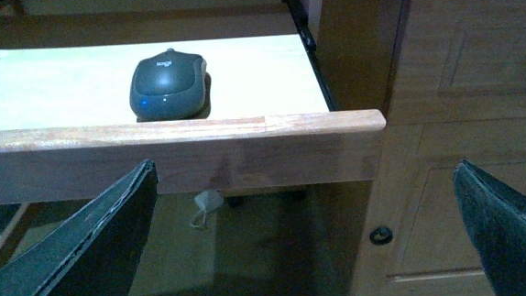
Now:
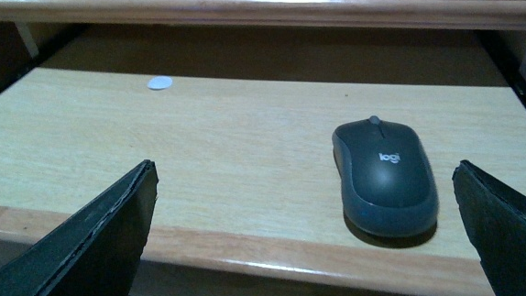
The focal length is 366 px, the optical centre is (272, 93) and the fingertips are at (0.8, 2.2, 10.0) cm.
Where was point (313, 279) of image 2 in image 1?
[86, 145]
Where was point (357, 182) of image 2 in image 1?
[138, 84]
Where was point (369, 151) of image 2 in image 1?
[151, 64]
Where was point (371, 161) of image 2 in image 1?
[149, 69]
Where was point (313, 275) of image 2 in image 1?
[87, 142]
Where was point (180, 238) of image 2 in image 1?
out of view
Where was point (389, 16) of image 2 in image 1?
out of view
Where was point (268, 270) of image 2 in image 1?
[52, 145]
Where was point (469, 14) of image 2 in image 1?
out of view
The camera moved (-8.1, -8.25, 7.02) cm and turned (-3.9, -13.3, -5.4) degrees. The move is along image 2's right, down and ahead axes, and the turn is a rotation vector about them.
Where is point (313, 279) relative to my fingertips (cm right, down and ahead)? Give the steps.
In image 1: (86, 145)
Lens distortion: small
With the camera's turn undone = (86, 145) rotated by (3.9, 13.3, 5.4) degrees = (181, 104)
Shift in y = 104 - 279 = -175 px
Pixels from centre = 104 - 93 = 11 px
Depth = (focal length * move down - pixels from centre * move ahead) / shift = (366 * (-8.25) - 11 * 7.02) / (-175) = (-3019.5 - 77.22) / (-175) = -3096.72 / (-175) = 17.7 cm
Right of the camera = (x - centre x) * depth / focal length = (313 - 272) * 17.7 / 366 = 2.0 cm
Down from the camera = (y - centre y) * depth / focal length = (279 - 93) * 17.7 / 366 = 9.0 cm
Offset = (right, down, depth) - fingertips = (2.0, 9.0, 17.7) - (0.8, 2.2, 10.0) = (1.2, 6.8, 7.7) cm
Would the fingertips close on that exact spot? no
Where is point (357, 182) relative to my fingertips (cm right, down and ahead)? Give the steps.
In image 1: (138, 84)
Lens distortion: small
With the camera's turn undone = (138, 84) rotated by (3.9, 13.3, 5.4) degrees = (230, 52)
Shift in y = 52 - 182 = -130 px
Pixels from centre = 52 - 93 = -41 px
Depth = (focal length * move down - pixels from centre * move ahead) / shift = (366 * (-8.25) - (-41) * 7.02) / (-130) = (-3019.5 - (-287.82)) / (-130) = -2731.68 / (-130) = 21.0 cm
Right of the camera = (x - centre x) * depth / focal length = (357 - 272) * 21.0 / 366 = 4.9 cm
Down from the camera = (y - centre y) * depth / focal length = (182 - 93) * 21.0 / 366 = 5.1 cm
Offset = (right, down, depth) - fingertips = (4.9, 5.1, 21.0) - (0.8, 2.2, 10.0) = (4.1, 2.9, 11.0) cm
Would the fingertips close on that exact spot? no
